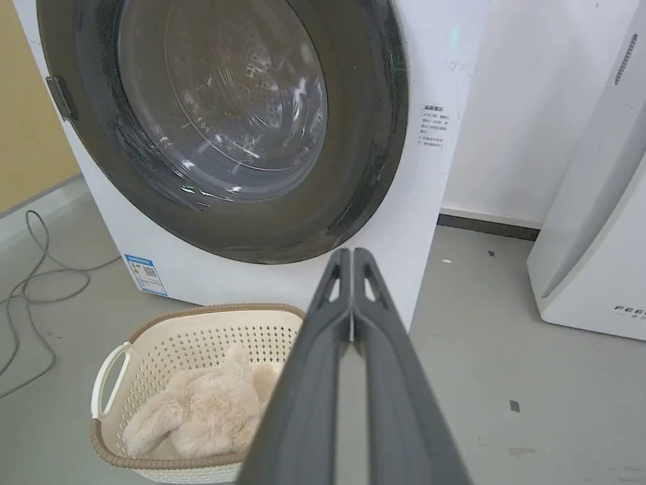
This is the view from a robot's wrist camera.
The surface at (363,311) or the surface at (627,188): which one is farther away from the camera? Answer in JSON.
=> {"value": "surface at (627,188)"}
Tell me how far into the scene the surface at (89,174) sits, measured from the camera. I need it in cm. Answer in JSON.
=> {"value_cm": 59.5}
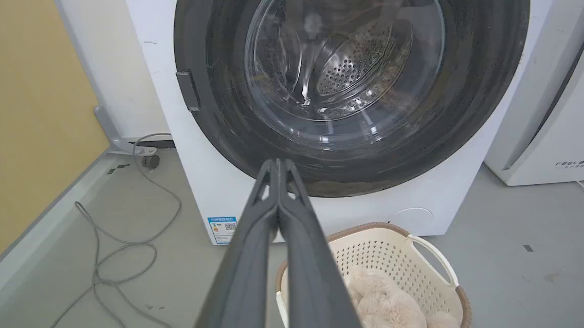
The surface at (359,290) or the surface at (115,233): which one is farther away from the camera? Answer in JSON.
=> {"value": "surface at (115,233)"}
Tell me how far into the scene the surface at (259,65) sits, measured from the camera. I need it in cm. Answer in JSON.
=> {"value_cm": 40.8}
